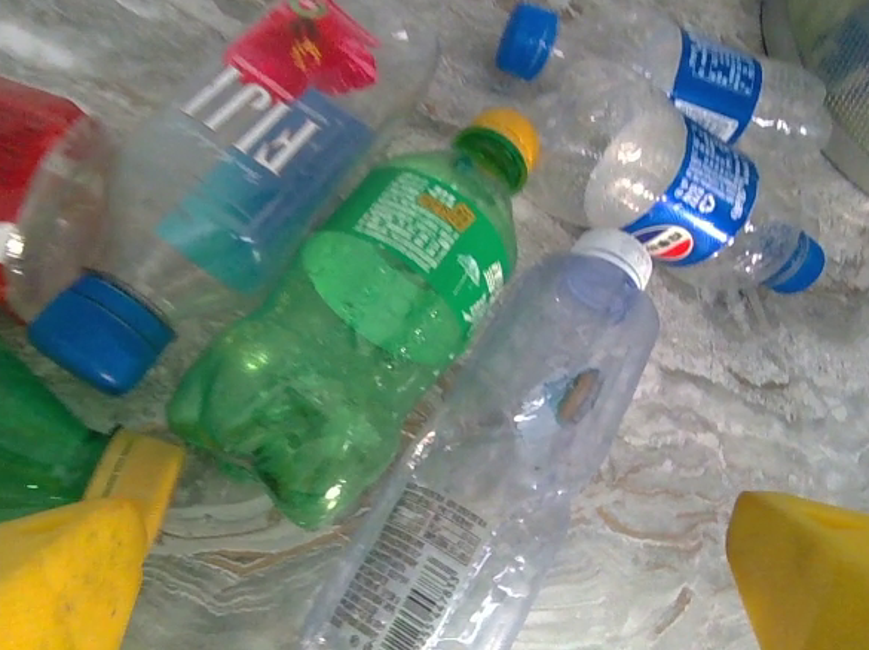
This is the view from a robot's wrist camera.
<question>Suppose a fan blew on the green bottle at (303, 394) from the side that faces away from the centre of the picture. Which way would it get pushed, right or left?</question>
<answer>right</answer>
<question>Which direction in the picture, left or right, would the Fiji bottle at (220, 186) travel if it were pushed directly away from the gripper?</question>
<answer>left</answer>
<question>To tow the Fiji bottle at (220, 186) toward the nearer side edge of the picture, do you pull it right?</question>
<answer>no</answer>
